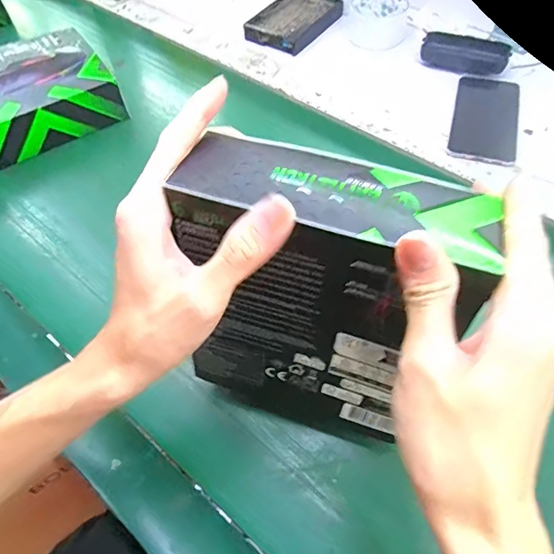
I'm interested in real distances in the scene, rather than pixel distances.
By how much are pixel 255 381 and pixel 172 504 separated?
0.363 feet

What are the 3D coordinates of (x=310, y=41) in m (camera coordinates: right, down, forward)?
(0.048, -0.340, 0.640)

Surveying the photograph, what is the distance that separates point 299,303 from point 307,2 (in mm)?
612

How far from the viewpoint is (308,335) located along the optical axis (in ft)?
0.862

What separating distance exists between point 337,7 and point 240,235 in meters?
0.613

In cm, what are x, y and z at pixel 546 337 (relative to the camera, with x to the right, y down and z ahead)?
(10.7, 2.4, 17.7)

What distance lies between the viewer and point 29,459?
25.6 centimetres

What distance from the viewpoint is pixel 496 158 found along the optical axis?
49.8 centimetres

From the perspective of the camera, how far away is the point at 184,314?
0.205 meters

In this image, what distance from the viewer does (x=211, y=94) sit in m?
0.227

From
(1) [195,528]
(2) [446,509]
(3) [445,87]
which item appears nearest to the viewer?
(2) [446,509]

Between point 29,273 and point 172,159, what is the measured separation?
41.4 cm

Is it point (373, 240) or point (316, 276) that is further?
point (316, 276)

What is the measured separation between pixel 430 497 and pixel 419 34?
63.3cm

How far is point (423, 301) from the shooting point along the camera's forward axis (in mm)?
185

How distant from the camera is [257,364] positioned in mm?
304

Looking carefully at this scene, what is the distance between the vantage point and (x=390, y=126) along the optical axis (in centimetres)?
53.9

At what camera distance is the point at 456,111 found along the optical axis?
0.544 metres

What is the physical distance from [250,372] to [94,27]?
2.237ft

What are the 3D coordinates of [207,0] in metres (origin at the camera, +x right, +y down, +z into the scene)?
(-0.114, -0.452, 0.727)

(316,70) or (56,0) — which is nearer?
(316,70)

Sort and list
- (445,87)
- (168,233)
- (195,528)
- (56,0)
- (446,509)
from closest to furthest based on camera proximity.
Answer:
(446,509), (168,233), (195,528), (445,87), (56,0)

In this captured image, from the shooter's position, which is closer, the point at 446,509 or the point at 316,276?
the point at 446,509
